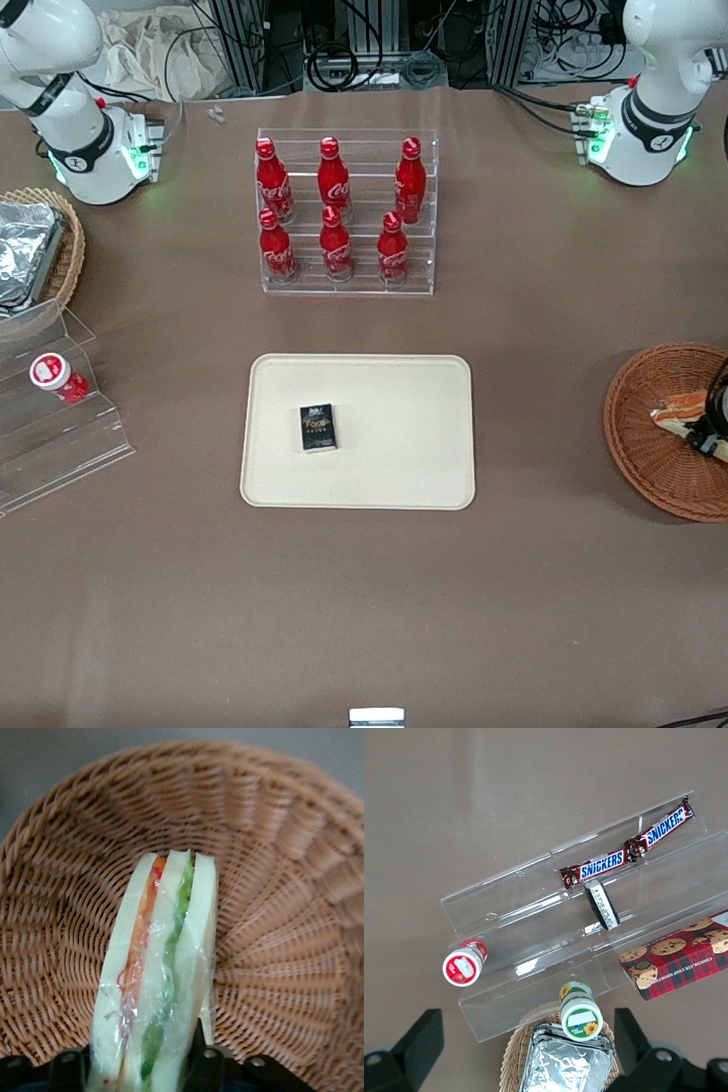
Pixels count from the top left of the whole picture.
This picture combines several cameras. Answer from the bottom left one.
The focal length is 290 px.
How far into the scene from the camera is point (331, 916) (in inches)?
7.31

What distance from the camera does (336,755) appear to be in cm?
18.3

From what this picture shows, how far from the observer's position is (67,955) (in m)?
0.229

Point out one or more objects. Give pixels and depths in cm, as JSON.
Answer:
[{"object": "reddish-brown wicker basket", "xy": [309, 955], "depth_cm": 19.6}, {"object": "sandwich", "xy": [162, 964], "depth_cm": 13.6}]

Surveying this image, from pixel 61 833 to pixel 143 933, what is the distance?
9.4 centimetres

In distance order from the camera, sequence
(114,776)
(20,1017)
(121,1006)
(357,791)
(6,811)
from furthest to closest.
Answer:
(6,811) → (20,1017) → (357,791) → (114,776) → (121,1006)

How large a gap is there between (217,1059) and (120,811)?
5.90 inches

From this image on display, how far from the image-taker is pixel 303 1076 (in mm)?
206

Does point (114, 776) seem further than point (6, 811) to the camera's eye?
No

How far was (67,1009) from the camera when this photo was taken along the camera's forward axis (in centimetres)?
23.3

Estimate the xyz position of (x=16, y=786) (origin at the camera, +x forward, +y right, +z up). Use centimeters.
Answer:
(23.4, -12.9, 9.7)

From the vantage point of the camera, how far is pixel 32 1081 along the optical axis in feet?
0.327

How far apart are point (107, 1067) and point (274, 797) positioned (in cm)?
15.2

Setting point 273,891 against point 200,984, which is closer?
point 200,984

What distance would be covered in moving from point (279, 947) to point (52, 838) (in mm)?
165

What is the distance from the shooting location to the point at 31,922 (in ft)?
0.699

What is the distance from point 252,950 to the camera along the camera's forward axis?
206 millimetres

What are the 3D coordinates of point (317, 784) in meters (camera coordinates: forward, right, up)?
(0.143, 0.067, 0.062)
